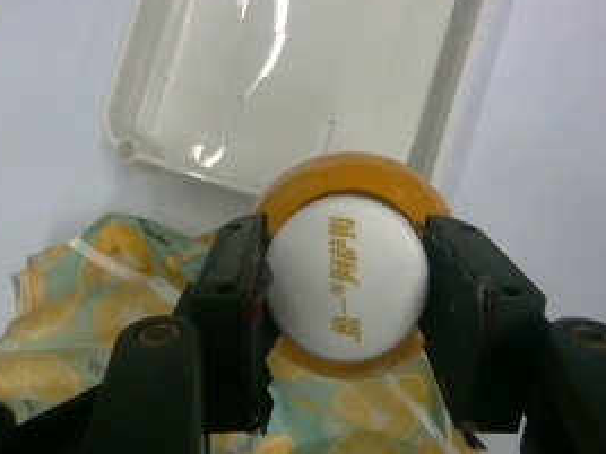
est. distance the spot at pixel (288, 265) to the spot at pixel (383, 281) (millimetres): 18
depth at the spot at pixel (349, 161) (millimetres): 112
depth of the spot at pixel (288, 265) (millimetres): 94
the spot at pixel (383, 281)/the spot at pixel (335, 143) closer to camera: spot at pixel (383, 281)
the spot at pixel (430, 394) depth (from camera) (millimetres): 275
